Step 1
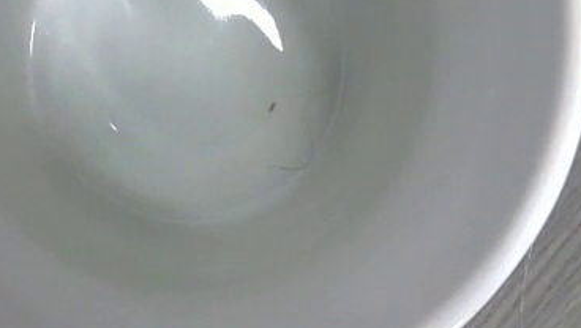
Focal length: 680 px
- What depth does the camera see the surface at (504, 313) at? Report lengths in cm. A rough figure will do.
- Around 23cm.
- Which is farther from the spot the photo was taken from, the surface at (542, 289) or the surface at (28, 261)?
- The surface at (542, 289).
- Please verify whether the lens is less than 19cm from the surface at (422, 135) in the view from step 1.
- Yep.
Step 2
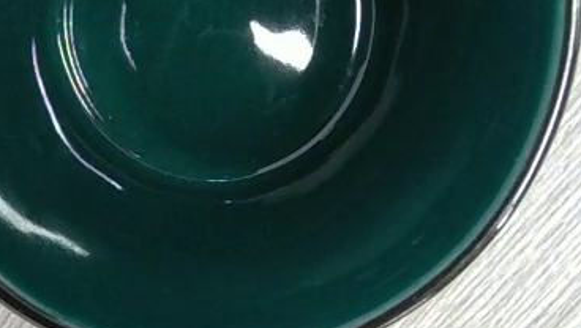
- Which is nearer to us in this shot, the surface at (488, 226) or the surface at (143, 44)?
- The surface at (488, 226).
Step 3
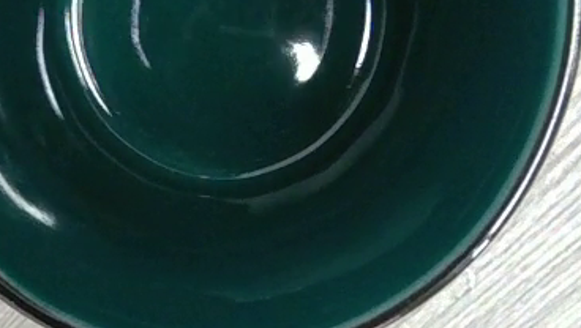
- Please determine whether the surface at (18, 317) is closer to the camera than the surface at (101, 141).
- Nope.
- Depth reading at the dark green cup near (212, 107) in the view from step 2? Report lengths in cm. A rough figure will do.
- Around 16cm.
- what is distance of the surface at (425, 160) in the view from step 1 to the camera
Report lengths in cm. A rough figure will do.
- Around 10cm.
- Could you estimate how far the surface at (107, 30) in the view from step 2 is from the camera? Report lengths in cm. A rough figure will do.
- Around 16cm.
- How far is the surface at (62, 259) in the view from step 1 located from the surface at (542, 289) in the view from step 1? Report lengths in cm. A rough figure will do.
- Around 18cm.
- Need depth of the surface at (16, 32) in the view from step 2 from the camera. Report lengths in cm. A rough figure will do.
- Around 14cm.
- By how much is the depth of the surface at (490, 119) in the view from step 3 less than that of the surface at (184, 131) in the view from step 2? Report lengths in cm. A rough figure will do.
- 6cm.
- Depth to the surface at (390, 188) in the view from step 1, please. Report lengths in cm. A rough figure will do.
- Around 10cm.
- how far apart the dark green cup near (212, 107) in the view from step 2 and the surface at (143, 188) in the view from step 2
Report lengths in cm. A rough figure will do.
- Around 3cm.
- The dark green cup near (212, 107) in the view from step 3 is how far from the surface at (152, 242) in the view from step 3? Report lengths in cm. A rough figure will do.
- Around 5cm.
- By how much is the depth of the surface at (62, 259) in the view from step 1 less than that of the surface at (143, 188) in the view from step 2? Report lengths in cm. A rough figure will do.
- 6cm.
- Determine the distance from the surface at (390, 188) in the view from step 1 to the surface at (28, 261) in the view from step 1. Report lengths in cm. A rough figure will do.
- Around 5cm.
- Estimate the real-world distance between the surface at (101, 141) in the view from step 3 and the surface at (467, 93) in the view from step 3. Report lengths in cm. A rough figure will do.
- Around 8cm.
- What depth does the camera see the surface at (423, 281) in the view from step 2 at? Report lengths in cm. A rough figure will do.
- Around 11cm.
